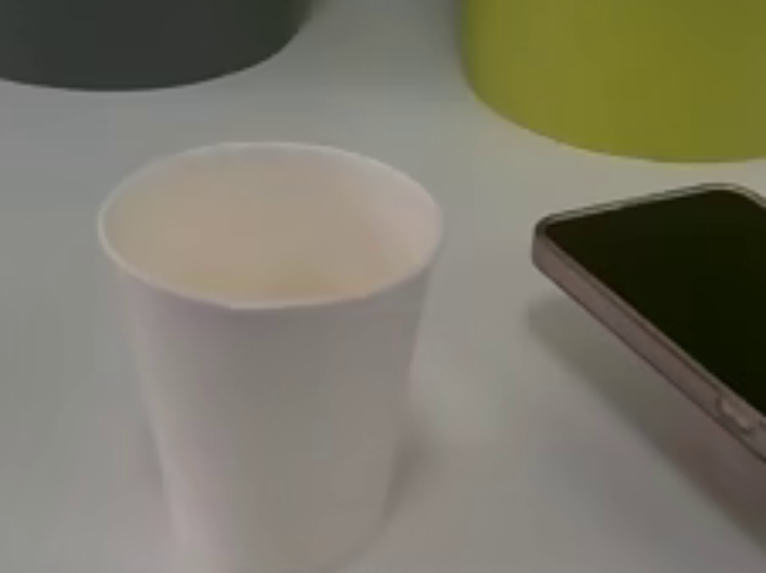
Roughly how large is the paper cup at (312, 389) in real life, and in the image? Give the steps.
Physical size ≈ 9.8 cm
Endpoints: (249, 142), (354, 550)
Size in the image = √((354 - 249)² + (550 - 142)²) = 421 px
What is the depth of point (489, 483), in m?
0.346
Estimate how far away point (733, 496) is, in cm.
35.0
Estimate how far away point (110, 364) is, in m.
0.375
